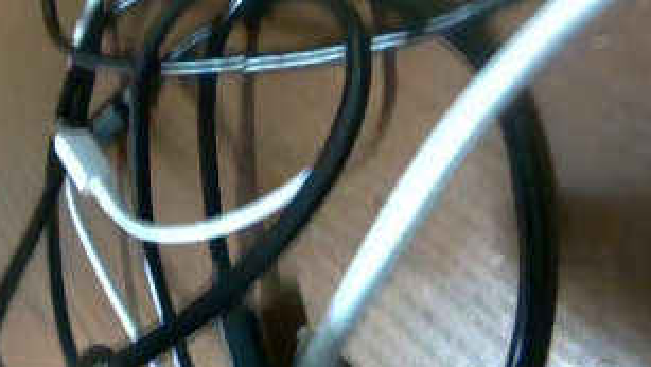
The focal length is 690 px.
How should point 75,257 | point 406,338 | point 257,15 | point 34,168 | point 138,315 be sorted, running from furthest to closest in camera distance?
point 34,168 > point 75,257 > point 138,315 > point 257,15 > point 406,338

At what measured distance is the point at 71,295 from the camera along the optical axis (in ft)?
0.72

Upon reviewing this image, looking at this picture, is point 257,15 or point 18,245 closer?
point 257,15

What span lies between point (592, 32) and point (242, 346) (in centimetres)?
9.1

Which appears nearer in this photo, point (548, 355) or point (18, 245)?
point (548, 355)

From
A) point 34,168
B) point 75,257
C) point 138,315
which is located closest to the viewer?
point 138,315

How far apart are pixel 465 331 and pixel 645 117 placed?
0.04 metres

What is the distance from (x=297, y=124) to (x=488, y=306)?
0.182 feet

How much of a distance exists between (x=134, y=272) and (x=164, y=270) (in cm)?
1.5

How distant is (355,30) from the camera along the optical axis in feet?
0.43

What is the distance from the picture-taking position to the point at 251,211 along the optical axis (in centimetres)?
14.8

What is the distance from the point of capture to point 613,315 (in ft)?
0.37

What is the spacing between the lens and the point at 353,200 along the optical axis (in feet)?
0.47

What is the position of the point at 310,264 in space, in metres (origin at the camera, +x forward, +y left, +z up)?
(0.151, 0.004, -0.017)

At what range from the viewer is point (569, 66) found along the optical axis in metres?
0.12

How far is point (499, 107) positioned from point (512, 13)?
1.7 centimetres

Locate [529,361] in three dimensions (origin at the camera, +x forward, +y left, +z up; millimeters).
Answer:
(119, -32, -28)

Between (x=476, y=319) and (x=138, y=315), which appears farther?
(x=138, y=315)

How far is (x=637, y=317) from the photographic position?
0.11 meters

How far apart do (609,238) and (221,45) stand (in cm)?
9.2

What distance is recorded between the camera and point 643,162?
11.0cm

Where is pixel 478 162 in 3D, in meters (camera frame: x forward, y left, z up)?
(0.127, -0.026, 0.004)

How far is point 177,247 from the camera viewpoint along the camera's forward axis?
7.13 inches
